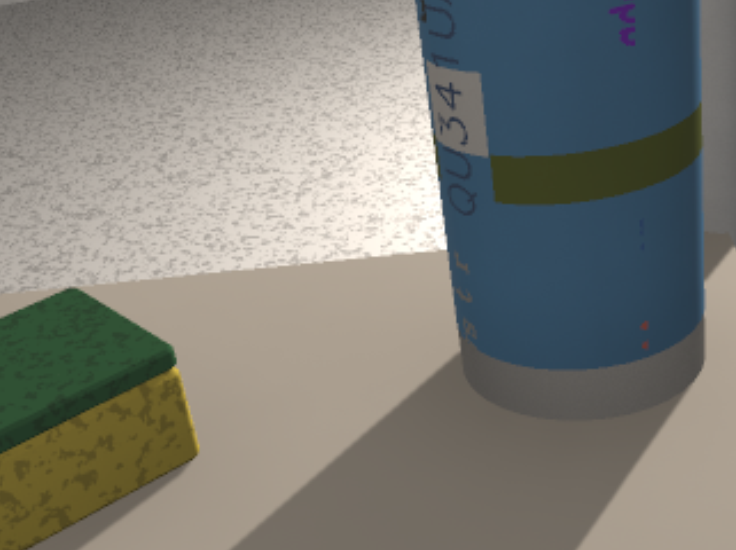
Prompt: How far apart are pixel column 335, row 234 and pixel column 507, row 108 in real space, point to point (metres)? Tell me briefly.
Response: Somewhere around 0.903m.

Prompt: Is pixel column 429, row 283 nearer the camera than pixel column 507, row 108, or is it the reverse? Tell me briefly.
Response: That would be pixel column 507, row 108.

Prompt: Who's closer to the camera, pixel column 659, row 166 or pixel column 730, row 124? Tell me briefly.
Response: Pixel column 659, row 166, it seems.

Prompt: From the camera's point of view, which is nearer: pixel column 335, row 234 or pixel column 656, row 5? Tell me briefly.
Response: Pixel column 656, row 5 sits closer.

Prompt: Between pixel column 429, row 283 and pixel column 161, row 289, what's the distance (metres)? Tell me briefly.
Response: roughly 0.097m

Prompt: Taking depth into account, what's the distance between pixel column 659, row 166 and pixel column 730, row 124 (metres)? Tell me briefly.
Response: About 0.103m, straight-line.

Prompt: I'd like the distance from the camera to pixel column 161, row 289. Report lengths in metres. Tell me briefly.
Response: I'd say 0.395m.

